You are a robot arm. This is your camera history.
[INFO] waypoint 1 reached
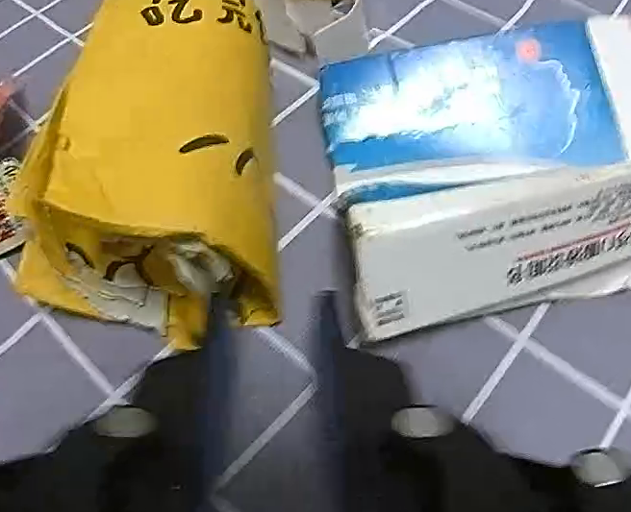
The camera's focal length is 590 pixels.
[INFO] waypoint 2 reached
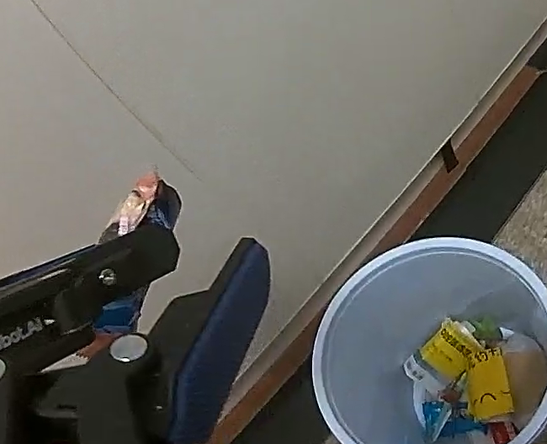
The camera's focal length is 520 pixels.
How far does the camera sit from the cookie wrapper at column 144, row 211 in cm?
Approximately 18.6 centimeters.
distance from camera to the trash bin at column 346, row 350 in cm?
Depth: 55.8 centimeters.
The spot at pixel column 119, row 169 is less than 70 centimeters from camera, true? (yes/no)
yes
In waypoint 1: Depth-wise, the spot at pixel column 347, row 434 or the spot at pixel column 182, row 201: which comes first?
I'd say the spot at pixel column 347, row 434.
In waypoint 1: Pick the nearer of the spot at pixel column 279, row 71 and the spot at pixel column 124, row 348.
The spot at pixel column 124, row 348 is closer to the camera.
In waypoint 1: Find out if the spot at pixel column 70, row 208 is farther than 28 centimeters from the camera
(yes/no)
no
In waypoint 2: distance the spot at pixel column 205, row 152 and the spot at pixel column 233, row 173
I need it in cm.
Estimated: 4.8 centimeters.
